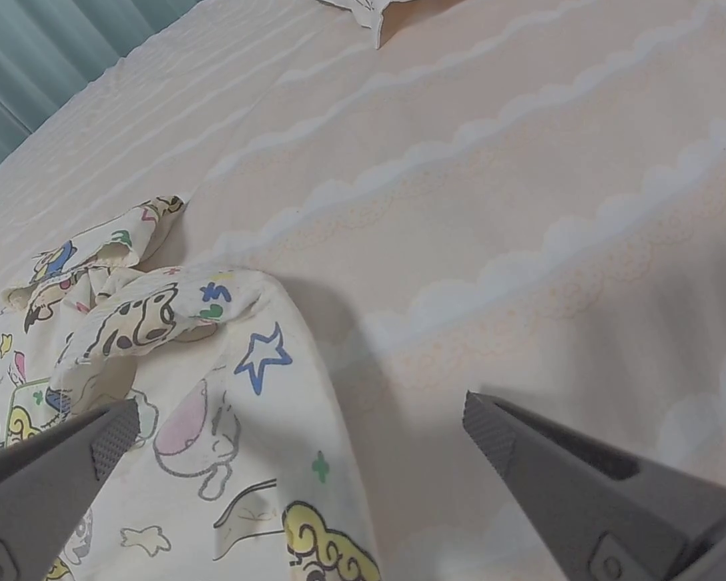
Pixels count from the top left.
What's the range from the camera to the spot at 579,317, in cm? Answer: 11
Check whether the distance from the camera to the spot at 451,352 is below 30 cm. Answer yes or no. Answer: Yes.
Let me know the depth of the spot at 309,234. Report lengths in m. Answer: 0.17
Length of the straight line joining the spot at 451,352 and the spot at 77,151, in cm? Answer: 60
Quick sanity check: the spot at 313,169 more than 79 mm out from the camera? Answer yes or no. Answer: Yes.
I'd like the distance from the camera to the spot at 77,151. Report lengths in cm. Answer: 39
